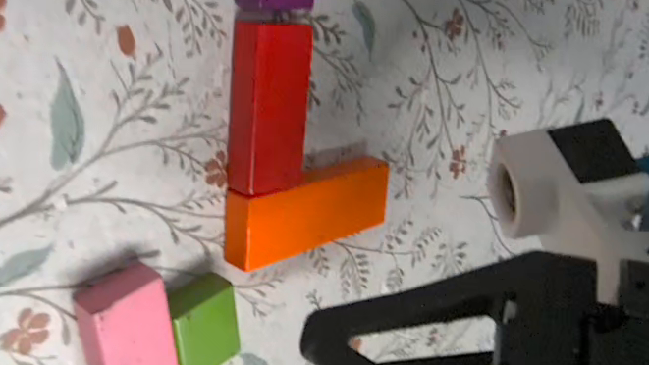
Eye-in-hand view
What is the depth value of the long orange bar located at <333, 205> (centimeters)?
Roughly 28.1 cm.

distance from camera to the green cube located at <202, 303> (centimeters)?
Somewhere near 24.3 cm.

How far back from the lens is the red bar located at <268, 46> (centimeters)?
Estimated at 23.4 cm.

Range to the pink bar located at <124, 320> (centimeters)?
21.9 cm from the camera.

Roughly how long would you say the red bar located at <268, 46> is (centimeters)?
That's around 5.9 cm.

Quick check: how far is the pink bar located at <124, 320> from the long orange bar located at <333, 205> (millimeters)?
104 mm

